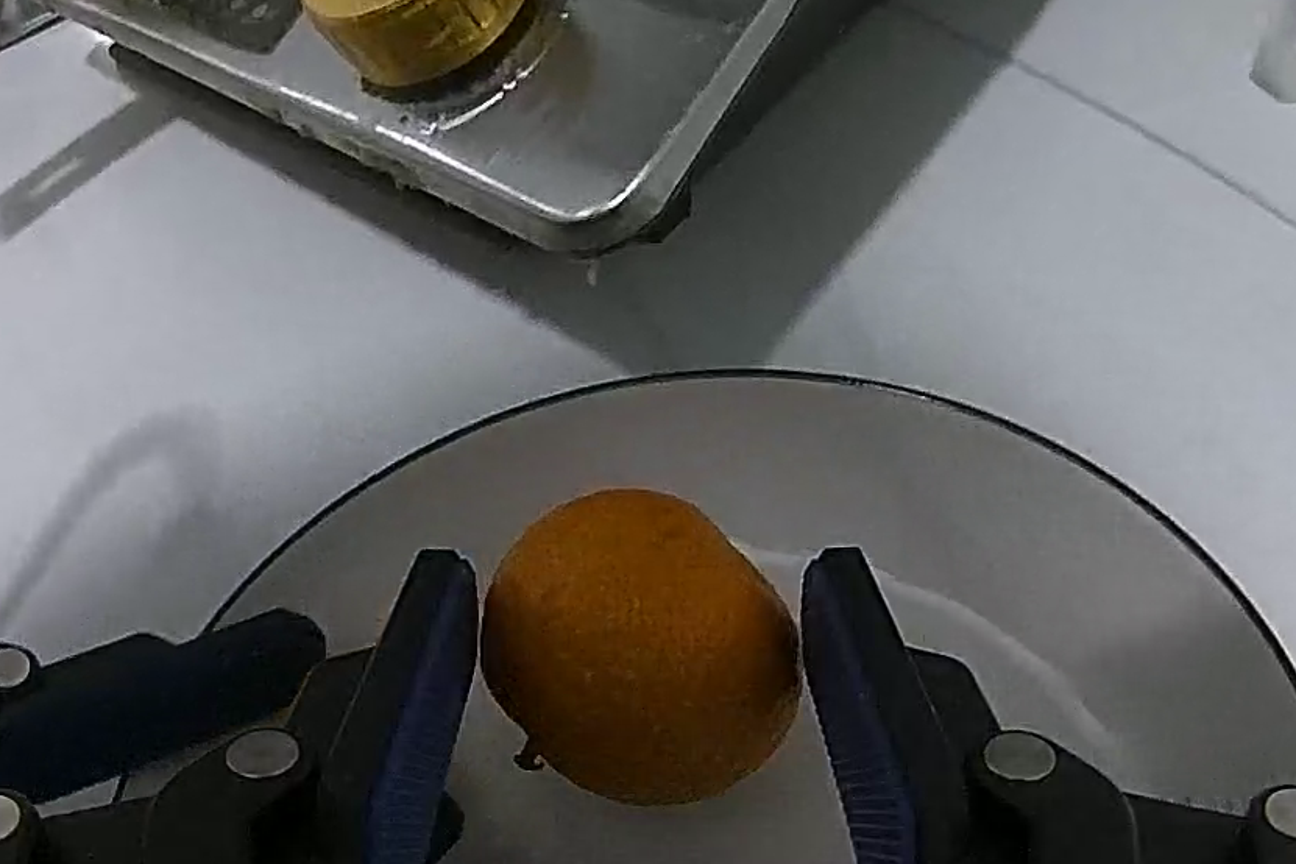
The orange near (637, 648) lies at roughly 4.2in from the camera.
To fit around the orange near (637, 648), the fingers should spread 1.4in.
